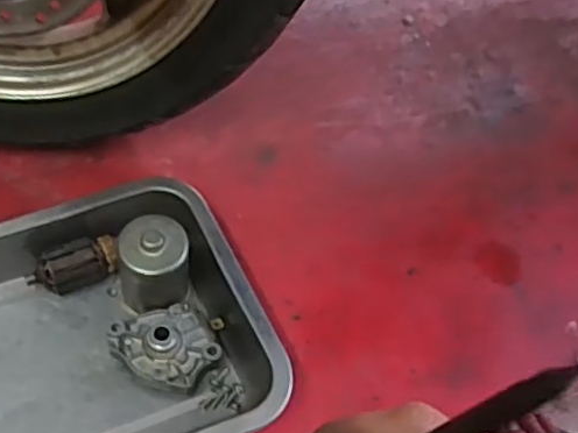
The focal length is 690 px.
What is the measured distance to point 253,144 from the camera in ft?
2.028

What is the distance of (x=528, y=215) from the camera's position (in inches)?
23.89

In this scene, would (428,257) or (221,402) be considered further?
(428,257)

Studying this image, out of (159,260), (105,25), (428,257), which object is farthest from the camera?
(428,257)

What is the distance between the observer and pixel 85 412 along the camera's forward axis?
17.82 inches

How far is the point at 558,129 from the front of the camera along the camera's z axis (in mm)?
666

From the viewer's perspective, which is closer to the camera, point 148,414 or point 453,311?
point 148,414

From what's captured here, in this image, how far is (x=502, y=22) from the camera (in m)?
0.739

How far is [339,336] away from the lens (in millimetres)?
520

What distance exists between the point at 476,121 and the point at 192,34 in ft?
0.947

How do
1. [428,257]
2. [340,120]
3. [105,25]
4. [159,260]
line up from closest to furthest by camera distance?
[159,260] → [105,25] → [428,257] → [340,120]

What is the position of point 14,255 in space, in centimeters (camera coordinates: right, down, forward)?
(-21.2, 2.9, 50.3)

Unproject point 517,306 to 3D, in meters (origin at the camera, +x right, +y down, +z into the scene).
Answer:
(0.166, 0.069, 0.554)

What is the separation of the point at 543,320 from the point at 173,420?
0.285 m

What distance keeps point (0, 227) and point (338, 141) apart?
30.2 cm

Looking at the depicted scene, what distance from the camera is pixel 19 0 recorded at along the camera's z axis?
0.439 m

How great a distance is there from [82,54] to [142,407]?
27.1cm

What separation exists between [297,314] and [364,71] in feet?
0.850

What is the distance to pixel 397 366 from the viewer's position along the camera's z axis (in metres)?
0.512

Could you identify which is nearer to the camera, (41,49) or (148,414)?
(148,414)

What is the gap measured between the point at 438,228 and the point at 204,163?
0.198 m

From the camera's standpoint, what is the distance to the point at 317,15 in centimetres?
71.3

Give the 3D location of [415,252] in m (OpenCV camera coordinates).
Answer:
(0.095, 0.029, 0.570)
